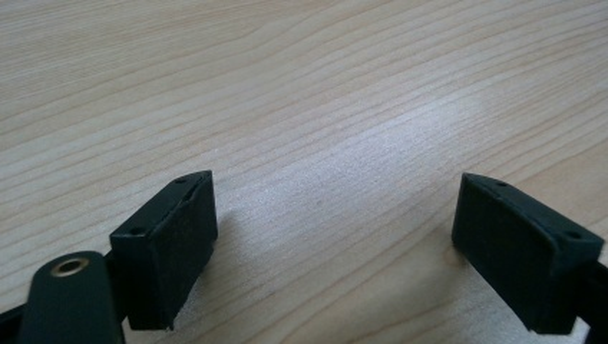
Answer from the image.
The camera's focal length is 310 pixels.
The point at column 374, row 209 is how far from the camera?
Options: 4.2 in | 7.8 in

4.2 in

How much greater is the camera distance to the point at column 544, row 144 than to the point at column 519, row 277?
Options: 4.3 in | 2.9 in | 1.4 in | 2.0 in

2.0 in

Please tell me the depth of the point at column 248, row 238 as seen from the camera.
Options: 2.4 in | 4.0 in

4.0 in

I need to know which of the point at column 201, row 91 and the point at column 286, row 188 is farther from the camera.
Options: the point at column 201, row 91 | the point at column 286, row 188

the point at column 201, row 91

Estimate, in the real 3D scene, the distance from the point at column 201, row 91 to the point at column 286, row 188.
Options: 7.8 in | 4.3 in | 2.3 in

2.3 in

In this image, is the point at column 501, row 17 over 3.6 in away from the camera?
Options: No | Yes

Yes

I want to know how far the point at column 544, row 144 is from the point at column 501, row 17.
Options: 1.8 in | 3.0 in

3.0 in

